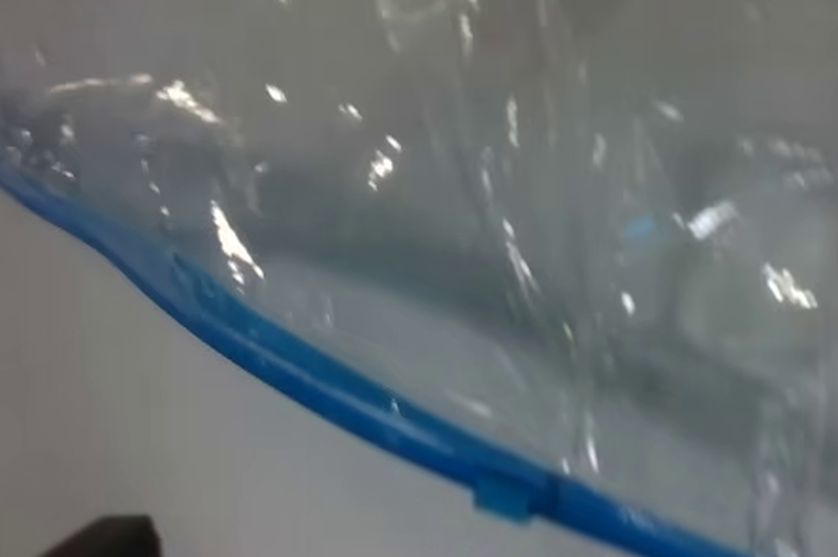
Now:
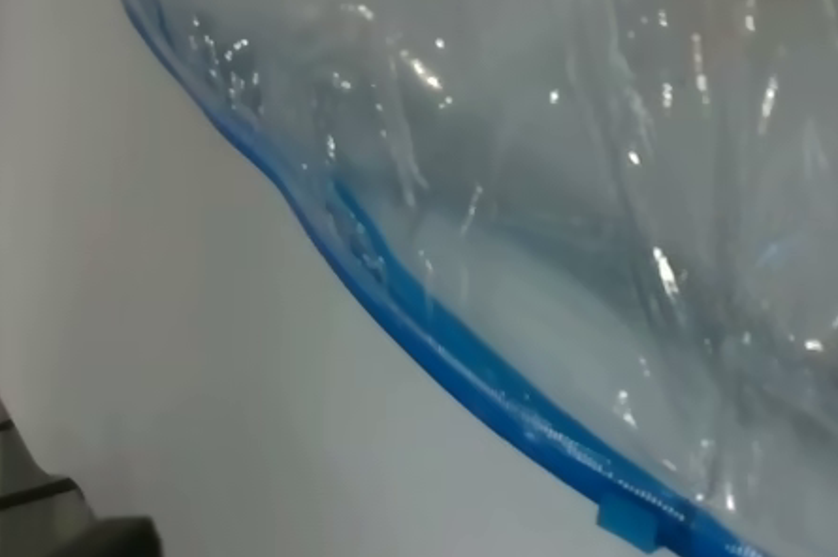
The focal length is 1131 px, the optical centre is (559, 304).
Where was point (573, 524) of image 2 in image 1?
[431, 520]
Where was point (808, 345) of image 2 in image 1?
[643, 318]
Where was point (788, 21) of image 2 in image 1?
[589, 48]
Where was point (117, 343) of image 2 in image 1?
out of view
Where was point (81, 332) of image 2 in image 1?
out of view
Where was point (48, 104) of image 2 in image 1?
out of view
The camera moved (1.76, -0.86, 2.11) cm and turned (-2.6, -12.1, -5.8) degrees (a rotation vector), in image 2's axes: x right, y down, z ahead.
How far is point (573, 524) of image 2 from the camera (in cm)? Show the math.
Same point in image 1: (431, 520)
Lens distortion: small
Corrected for the turn = (431, 520) rotated by (2.6, 12.1, 5.8) degrees = (652, 465)
Disparity in x = 652 - 573 = 79 px
Pixels from centre = 652 - 559 = 93 px
Depth = (focal length · move right - pixels from centre · move ahead) / disparity = (1131 · 1.76 - 93 · 2.11) / 79 = (1990.56 - 196.23) / 79 = 1794.33 / 79 = 22.7 cm
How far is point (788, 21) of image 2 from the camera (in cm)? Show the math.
Same point in image 1: (589, 48)
Lens distortion: small
Corrected for the turn = (589, 48) rotated by (2.6, 12.1, 5.8) degrees = (864, 1)
Disparity in x = 864 - 788 = 76 px
Pixels from centre = 864 - 559 = 305 px
Depth = (focal length · move right - pixels from centre · move ahead) / disparity = (1131 · 1.76 - 305 · 2.11) / 76 = (1990.56 - 643.55) / 76 = 1347.01 / 76 = 17.7 cm
